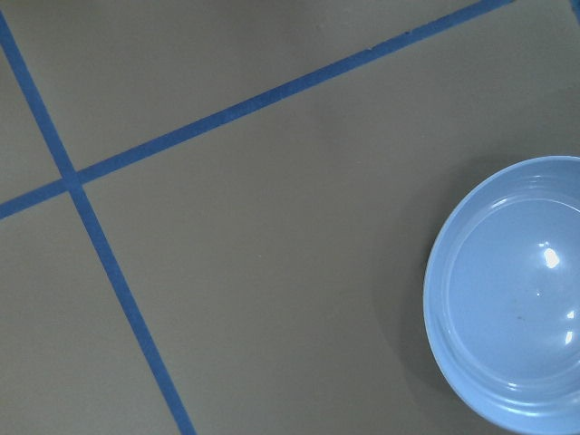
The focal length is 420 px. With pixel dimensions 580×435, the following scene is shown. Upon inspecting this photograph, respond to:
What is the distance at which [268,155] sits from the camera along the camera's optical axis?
30.5 centimetres

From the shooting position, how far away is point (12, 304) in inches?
11.48

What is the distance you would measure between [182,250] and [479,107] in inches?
9.64

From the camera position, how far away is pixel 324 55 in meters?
0.307

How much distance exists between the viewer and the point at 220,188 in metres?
0.302

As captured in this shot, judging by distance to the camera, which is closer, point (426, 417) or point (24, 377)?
point (24, 377)

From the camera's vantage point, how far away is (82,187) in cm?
29.4

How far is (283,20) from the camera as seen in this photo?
30.4 centimetres

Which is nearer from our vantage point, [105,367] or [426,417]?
[105,367]

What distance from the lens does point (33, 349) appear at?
11.55 inches

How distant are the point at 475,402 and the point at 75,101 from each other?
0.348 metres

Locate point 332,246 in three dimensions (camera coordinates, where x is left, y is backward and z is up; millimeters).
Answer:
(-31, -310, -20)

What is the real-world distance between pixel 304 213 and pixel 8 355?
0.755 feet

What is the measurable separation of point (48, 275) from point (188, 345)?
0.109m

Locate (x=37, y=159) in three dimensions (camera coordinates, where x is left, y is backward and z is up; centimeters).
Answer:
(17.5, -29.1, 4.2)

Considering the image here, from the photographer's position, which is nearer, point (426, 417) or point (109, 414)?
point (109, 414)

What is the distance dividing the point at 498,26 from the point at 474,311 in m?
0.215

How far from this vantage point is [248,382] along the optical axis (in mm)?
307

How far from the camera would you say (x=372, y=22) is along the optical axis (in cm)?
31.0

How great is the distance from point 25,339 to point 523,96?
0.404m

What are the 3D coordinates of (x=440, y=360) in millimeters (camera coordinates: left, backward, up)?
(-104, -292, -97)
